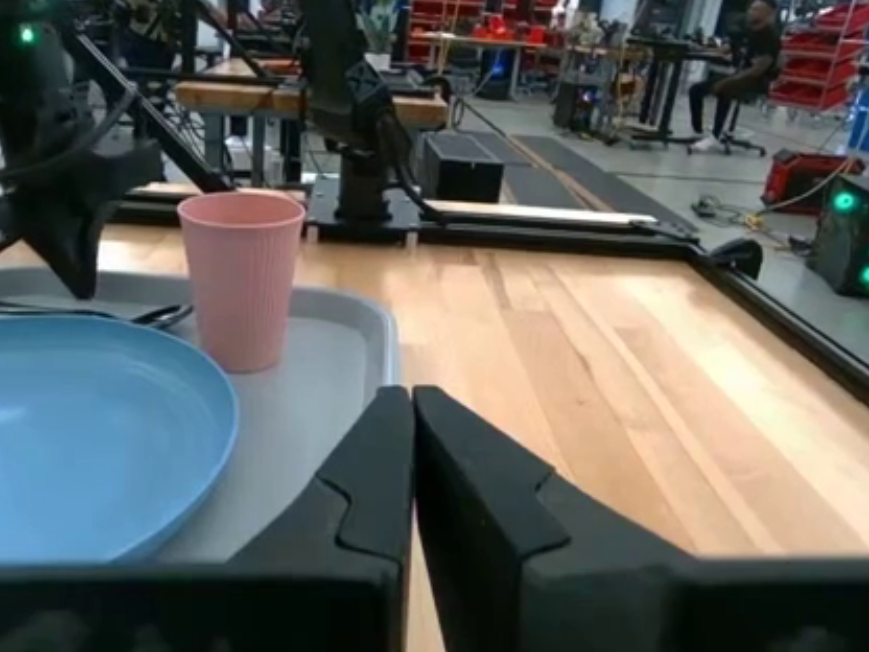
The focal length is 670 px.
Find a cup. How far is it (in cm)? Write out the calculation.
Pixel: (230, 301)
Opposite edges: (241, 193), (241, 370)
Span in the image = 370 - 193 = 177 px
Physical span ≈ 12.3 cm
Depth = focal length × physical span / span in the image = 670 × 12.3 / 177 = 46.6 cm
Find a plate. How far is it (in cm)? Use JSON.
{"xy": [9, 441], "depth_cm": 36.2}
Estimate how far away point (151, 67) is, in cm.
223.6
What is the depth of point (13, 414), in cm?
38.3
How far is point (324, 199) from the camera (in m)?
0.82
